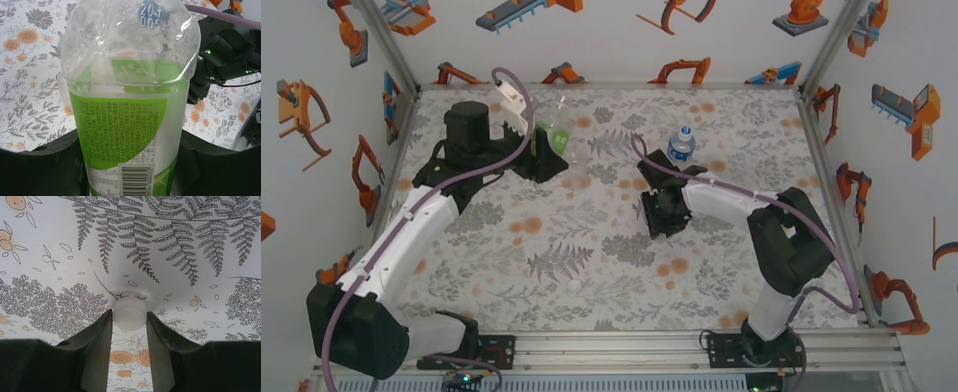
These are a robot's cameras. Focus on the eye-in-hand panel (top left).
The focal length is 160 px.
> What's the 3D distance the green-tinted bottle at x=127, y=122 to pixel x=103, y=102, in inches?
roughly 0.5 inches
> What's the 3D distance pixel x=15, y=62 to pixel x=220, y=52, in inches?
roughly 16.1 inches
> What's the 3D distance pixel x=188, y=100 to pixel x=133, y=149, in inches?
roughly 13.3 inches
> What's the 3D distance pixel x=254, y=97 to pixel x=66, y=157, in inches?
roughly 26.0 inches
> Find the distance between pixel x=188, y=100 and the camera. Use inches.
roughly 14.8 inches
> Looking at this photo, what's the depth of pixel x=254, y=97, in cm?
roughly 54.4 centimetres
